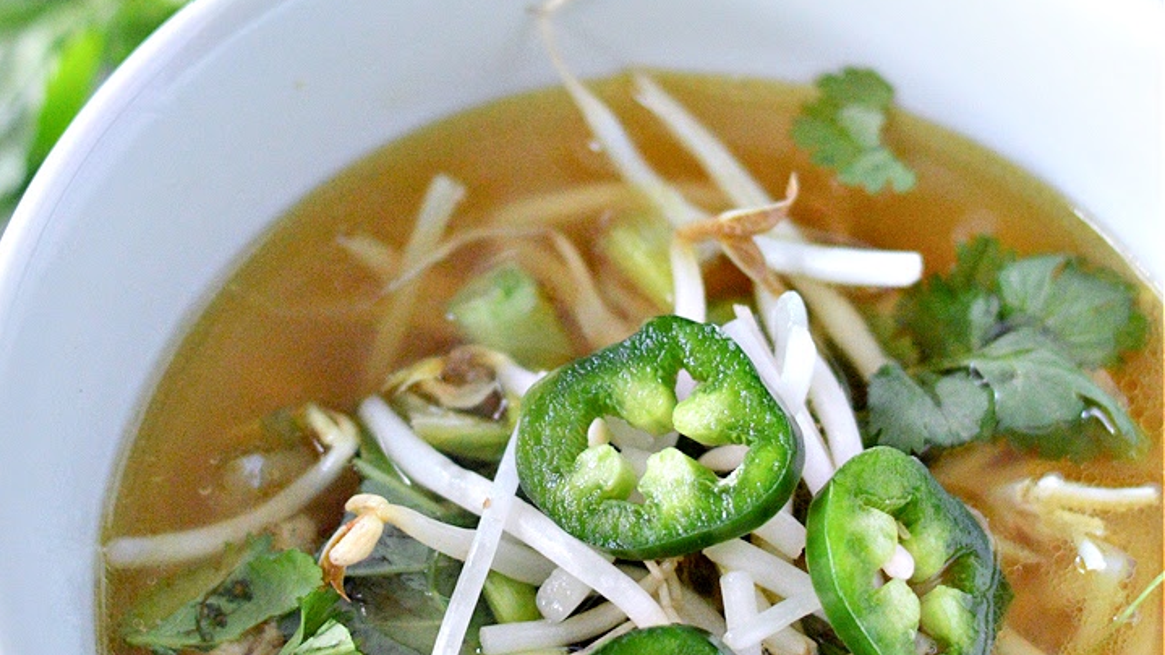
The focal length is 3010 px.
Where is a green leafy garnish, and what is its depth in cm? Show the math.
Position in the image: (1007, 355)
Edge pixels: (869, 385), (1146, 328)
Size in the image = sqrt((1146 - 869)**2 + (385 - 328)**2) = 283 px
Real size ~ 3.7 cm
Depth = focal length * real size / size in the image = 3010 * 3.7 / 283 = 39.4 cm
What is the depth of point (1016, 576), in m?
0.380
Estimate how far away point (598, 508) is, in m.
0.356
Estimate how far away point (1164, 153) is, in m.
0.385
